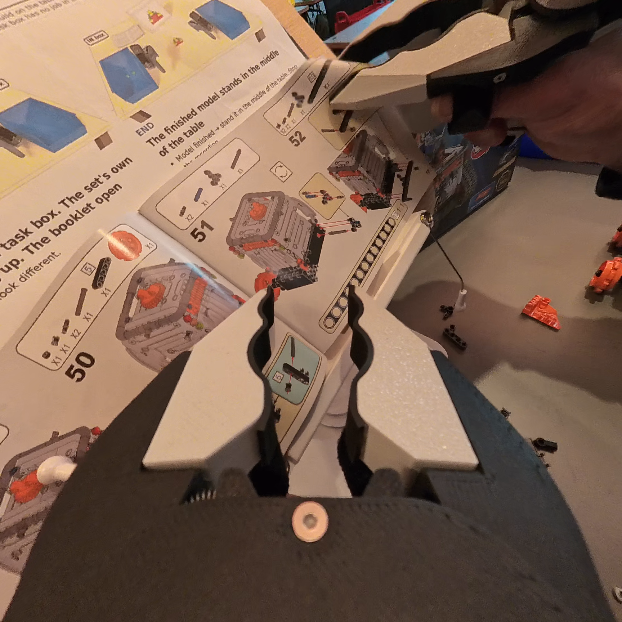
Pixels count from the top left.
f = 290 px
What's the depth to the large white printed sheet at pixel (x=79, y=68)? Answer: 153 millimetres, roughly.
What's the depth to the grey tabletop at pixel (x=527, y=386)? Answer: 290 millimetres, roughly.
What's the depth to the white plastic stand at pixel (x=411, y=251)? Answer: 199 millimetres, roughly.
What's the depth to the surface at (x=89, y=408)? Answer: 120 millimetres, roughly.
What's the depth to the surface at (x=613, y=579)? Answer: 201 millimetres, roughly.
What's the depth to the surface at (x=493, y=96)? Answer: 176 millimetres, roughly.
